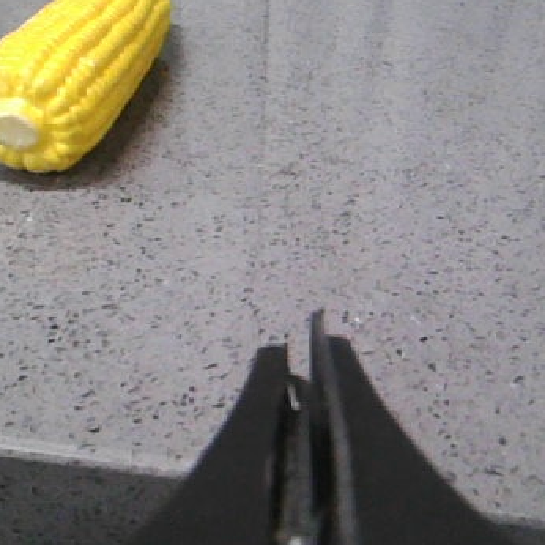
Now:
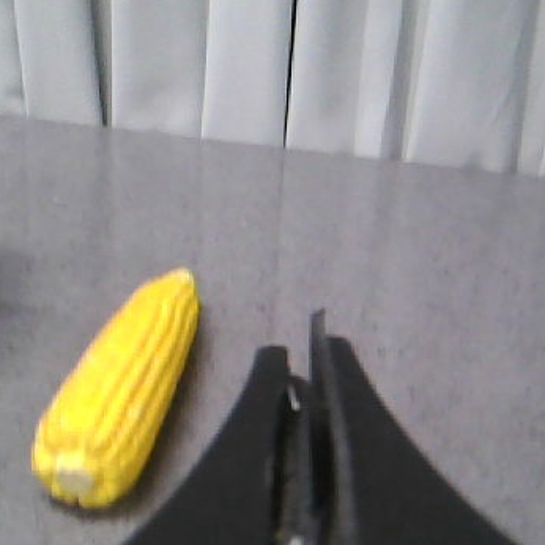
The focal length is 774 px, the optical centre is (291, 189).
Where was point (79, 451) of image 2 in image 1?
[17, 97]
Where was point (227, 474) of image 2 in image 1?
on the gripper
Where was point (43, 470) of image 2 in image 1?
out of view
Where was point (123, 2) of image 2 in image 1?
out of view
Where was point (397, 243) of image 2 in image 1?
out of view
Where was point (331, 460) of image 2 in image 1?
on the gripper
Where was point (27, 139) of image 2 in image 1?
out of view
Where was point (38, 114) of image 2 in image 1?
out of view
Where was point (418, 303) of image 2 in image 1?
[428, 27]
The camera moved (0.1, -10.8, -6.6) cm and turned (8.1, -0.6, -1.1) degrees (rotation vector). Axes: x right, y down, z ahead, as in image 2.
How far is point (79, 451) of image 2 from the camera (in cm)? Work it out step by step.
In image 1: (17, 97)
Lens distortion: small
Corrected for the turn = (17, 97) rotated by (-8.1, 0.6, 1.1) degrees = (29, 202)
Disparity in y = 202 - 451 = -249 px
Pixels from centre = 202 - 189 = 13 px
Depth = (focal length * move down - pixels from centre * move ahead) / disparity = (774 * (-10.8) - 13 * (-6.6)) / (-249) = (-8359.2 - (-85.8)) / (-249) = -8273.4 / (-249) = 33.2 cm
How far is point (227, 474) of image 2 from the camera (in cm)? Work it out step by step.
In image 1: it moves with the camera, so can't triangulate
Depth by eye: about 7.9 cm
